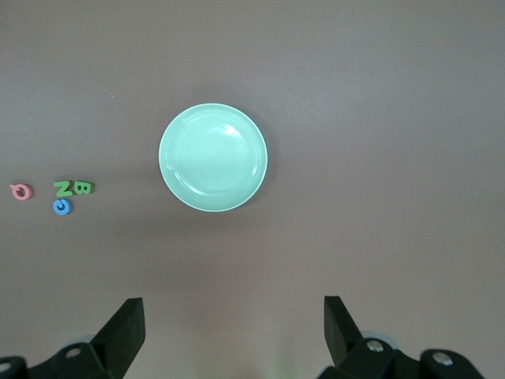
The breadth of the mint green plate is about 197 millimetres.
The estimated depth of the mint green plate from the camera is 575 millimetres.
